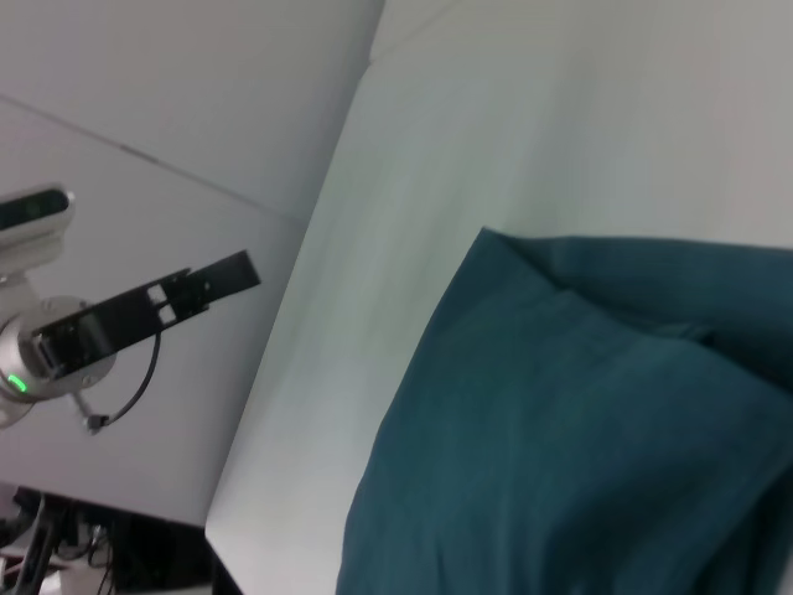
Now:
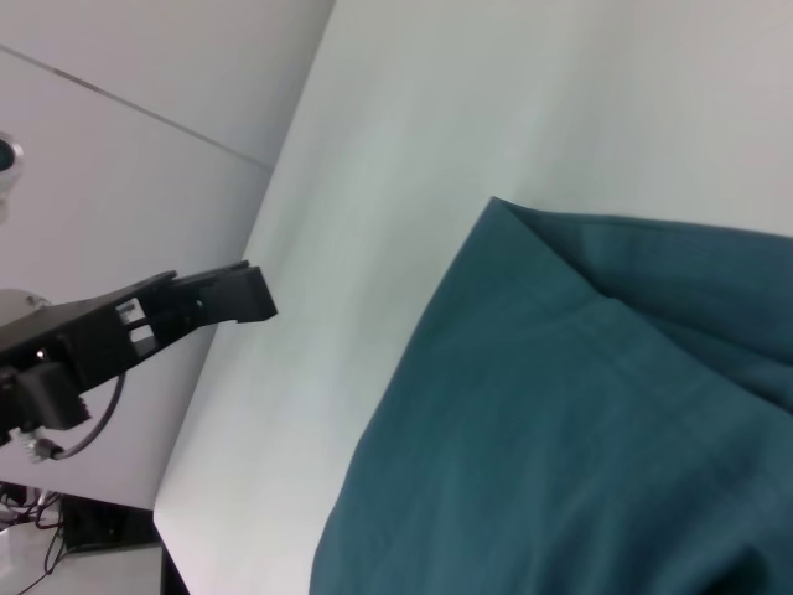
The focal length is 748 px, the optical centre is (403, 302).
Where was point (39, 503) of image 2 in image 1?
[91, 544]
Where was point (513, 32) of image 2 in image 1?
[501, 100]
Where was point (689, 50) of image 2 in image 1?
[624, 109]
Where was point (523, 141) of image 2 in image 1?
[509, 184]
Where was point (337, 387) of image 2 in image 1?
[366, 394]
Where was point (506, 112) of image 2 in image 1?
[496, 162]
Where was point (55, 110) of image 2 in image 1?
[122, 177]
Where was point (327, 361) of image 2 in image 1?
[357, 374]
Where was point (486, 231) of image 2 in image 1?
[480, 254]
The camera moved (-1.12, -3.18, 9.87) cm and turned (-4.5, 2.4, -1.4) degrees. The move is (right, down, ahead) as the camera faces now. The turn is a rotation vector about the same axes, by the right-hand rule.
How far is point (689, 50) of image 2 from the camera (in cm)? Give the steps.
Match in image 1: (624, 109)
Lens distortion: small
Without the rotation = (624, 109) rotated by (4.5, -2.4, 1.4) degrees = (600, 53)
Shift in x = 600 − 689 = -89 px
Pixels from centre = 600 − 403 = 197 px
Depth = (focal length × move right − pixels from centre × move ahead) / shift = (748 × (-1.12) − 197 × 9.87) / (-89) = (-837.76 − 1944.39) / (-89) = -2782.15 / (-89) = 31.3 cm
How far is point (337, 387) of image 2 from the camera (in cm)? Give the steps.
Match in image 1: (366, 394)
Lens distortion: small
Without the rotation = (366, 394) rotated by (4.5, -2.4, 1.4) degrees = (333, 334)
Shift in y = 334 − 387 = -53 px
Pixels from centre = 334 − 302 = 32 px
Depth = (focal length × move down − pixels from centre × move ahead) / shift = (748 × (-3.18) − 32 × 9.87) / (-53) = (-2378.64 − 315.84) / (-53) = -2694.48 / (-53) = 50.8 cm
